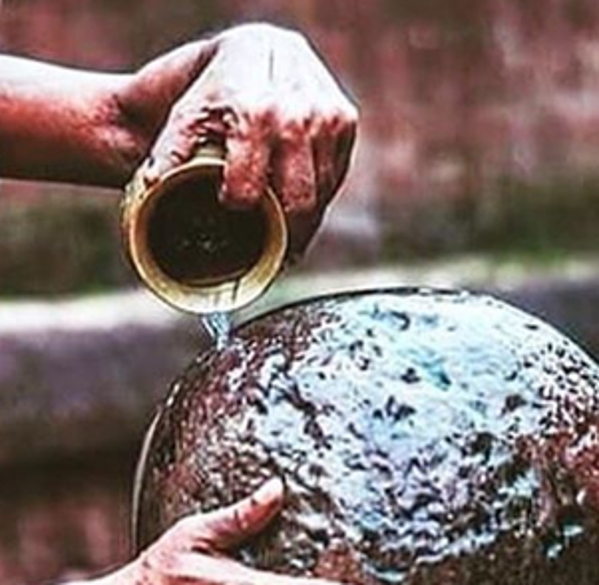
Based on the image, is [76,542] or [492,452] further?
[76,542]

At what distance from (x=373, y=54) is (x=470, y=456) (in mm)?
12550

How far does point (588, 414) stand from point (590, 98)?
50.3 feet

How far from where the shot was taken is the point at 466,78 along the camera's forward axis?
19648 millimetres

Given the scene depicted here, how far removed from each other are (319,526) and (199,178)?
0.78 m

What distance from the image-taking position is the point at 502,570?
580 cm

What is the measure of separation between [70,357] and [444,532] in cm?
920

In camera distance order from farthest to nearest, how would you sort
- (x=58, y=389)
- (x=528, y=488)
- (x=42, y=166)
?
1. (x=58, y=389)
2. (x=42, y=166)
3. (x=528, y=488)

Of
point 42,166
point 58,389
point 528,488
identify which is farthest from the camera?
point 58,389

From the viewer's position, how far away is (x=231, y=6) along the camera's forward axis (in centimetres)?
1683

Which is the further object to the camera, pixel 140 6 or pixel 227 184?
pixel 140 6

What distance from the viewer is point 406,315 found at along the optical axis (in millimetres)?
6076

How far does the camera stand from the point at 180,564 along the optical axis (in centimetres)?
575

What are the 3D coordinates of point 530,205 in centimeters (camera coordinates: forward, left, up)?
(2052, -74, 28)

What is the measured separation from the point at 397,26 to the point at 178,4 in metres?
2.42

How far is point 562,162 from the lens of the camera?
21.0 metres

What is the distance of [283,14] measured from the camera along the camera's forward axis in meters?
17.3

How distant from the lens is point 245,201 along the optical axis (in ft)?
20.9

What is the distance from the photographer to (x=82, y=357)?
1504cm

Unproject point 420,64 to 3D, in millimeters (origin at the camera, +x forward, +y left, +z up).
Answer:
(19028, -360, 675)

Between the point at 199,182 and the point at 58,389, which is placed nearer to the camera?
the point at 199,182

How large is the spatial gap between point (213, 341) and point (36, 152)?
34.7 inches

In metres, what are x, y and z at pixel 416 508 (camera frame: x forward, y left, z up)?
(5.78, -0.11, -0.19)
